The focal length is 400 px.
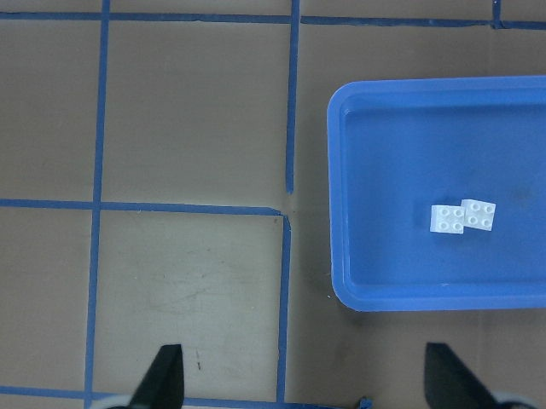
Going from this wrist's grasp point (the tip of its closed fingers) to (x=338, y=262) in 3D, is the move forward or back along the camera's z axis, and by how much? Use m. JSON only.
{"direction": "forward", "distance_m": 0.295}

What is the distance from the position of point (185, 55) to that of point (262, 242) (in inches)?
9.97

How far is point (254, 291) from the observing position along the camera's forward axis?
490mm

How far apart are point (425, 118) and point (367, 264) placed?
19.2 centimetres

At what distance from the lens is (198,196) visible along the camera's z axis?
494 millimetres

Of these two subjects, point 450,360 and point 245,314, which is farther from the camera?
point 245,314

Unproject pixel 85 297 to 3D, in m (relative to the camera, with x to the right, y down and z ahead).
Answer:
(-0.238, 0.116, 0.497)

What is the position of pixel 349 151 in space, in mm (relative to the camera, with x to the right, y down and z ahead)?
(91, -68, 486)

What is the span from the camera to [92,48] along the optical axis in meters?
0.50

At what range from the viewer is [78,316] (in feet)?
1.63

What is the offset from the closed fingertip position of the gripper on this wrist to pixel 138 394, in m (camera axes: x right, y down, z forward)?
(-0.051, -0.004, -0.048)

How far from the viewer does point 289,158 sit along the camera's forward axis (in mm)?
490

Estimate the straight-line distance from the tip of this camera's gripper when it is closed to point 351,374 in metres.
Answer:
0.36

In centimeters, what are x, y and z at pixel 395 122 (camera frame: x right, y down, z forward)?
(14.7, -10.3, 48.4)

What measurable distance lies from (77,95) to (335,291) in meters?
0.40

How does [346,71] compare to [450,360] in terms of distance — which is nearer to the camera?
[450,360]

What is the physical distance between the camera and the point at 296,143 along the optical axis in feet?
1.61

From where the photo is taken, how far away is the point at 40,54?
503 mm

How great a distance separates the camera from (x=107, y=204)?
0.50m

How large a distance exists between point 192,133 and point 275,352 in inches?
11.45

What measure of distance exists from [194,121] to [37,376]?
0.38m

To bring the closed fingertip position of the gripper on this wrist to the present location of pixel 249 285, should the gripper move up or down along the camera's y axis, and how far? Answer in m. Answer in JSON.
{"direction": "down", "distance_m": 0.040}

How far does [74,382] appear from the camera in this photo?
497mm

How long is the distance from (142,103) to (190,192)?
0.422ft
